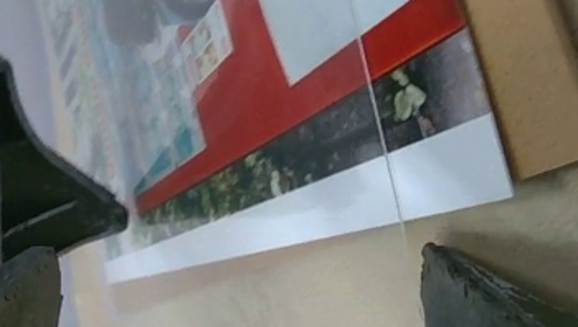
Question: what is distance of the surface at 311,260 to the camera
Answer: 21.0 cm

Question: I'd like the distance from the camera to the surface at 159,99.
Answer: 29.6 cm

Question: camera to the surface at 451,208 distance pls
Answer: 14.1 cm

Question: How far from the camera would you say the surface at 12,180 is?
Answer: 30.5 cm

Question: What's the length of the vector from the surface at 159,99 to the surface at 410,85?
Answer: 17.1 cm

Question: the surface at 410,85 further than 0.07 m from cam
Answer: yes

